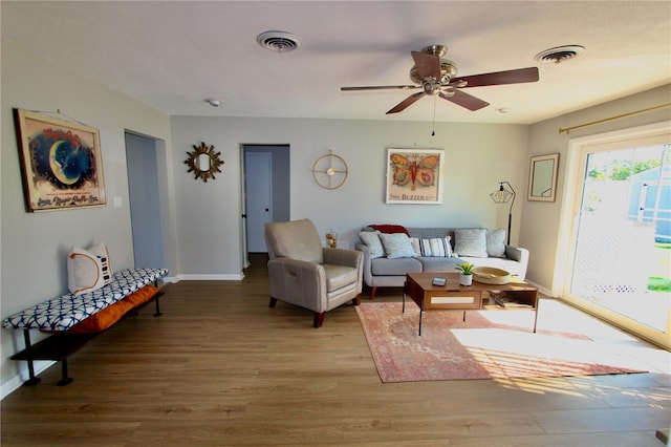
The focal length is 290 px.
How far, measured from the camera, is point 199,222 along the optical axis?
13.6 feet

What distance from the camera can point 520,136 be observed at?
4312mm

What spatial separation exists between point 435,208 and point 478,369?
8.49ft

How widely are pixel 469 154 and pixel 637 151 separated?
1.76 metres

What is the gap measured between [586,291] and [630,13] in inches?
119

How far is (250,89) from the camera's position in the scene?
288cm

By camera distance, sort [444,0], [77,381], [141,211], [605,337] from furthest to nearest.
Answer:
[141,211] > [605,337] > [77,381] > [444,0]

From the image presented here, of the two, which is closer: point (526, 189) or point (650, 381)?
point (650, 381)

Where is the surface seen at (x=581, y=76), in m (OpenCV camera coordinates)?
(2.03, -1.22, 2.41)

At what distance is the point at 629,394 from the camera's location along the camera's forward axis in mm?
1964

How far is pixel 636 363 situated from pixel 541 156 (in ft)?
8.75

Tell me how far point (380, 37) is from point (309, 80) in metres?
0.93

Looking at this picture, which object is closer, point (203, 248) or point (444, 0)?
point (444, 0)

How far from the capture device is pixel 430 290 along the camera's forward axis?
2568 mm

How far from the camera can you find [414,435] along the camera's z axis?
1.62m

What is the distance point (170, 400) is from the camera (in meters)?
1.87

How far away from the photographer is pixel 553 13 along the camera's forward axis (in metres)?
1.56

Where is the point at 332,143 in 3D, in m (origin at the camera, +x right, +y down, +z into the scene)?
(-0.04, -1.15, 4.18)

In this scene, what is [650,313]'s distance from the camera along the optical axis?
2766 mm

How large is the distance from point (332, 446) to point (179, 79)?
3019mm

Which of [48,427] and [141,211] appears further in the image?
[141,211]

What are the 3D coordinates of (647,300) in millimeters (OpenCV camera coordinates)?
(3003, 742, 2811)

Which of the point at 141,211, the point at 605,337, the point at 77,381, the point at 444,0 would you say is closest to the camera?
the point at 444,0
